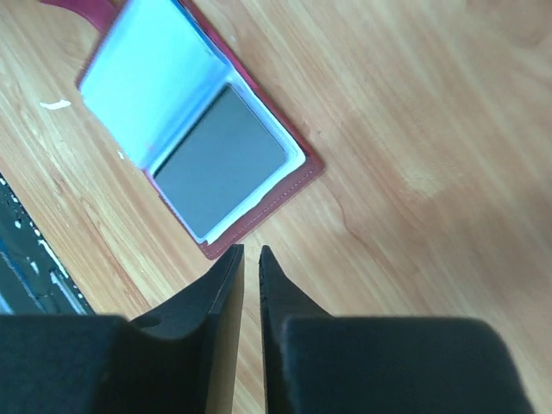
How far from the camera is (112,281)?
1.011 ft

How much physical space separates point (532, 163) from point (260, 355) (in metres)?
0.202

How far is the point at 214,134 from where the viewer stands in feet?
0.708

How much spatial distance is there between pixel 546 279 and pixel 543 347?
37 mm

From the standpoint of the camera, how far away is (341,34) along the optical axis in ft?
0.598

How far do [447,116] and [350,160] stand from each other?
0.050 meters

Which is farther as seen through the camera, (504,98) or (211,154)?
(211,154)

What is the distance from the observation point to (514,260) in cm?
18.0

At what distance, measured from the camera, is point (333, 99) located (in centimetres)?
19.3

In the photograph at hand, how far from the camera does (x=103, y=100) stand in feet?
0.789

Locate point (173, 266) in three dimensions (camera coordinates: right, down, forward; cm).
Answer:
(-7.6, 4.4, 27.4)

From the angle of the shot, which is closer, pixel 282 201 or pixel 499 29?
pixel 499 29

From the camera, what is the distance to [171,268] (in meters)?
0.276

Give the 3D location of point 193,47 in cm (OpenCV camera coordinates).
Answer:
(-4.6, -8.9, 20.5)

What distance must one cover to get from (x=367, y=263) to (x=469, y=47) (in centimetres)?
11.7

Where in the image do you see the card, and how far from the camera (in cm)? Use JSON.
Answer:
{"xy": [220, 172], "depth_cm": 22.0}

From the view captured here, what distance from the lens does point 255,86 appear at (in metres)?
0.204

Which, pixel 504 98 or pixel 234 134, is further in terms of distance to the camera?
pixel 234 134
